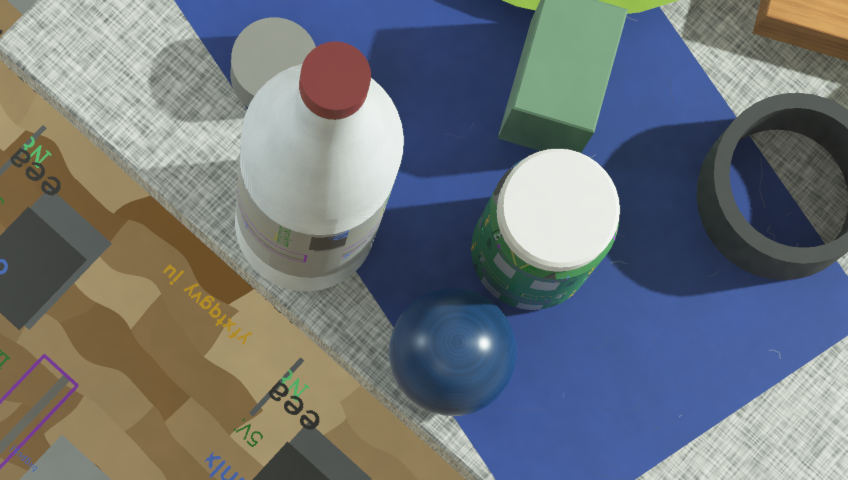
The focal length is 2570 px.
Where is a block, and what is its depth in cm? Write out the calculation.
Pixel: (563, 74)
Edges: (519, 61), (606, 86)
Size in the image = √((606 - 519)² + (86 - 61)²) = 91 px
Actual size ≈ 4.8 cm
Depth = focal length × actual size / size in the image = 2570 × 4.8 / 91 = 135.6 cm
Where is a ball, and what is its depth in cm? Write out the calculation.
Pixel: (452, 352)
Edges: (396, 323), (509, 380)
Size in the image = √((509 - 396)² + (380 - 323)²) = 127 px
Actual size ≈ 6.6 cm
Depth = focal length × actual size / size in the image = 2570 × 6.6 / 127 = 133.6 cm
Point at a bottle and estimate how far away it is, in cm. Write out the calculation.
Pixel: (316, 169)
Edges: (239, 159), (396, 172)
Size in the image = √((396 - 239)² + (172 - 159)²) = 158 px
Actual size ≈ 7.3 cm
Depth = focal length × actual size / size in the image = 2570 × 7.3 / 158 = 118.7 cm
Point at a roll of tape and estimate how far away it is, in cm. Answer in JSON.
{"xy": [722, 204], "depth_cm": 135.2}
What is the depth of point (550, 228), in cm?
127.3
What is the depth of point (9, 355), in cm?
196.2
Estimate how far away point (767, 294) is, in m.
1.394
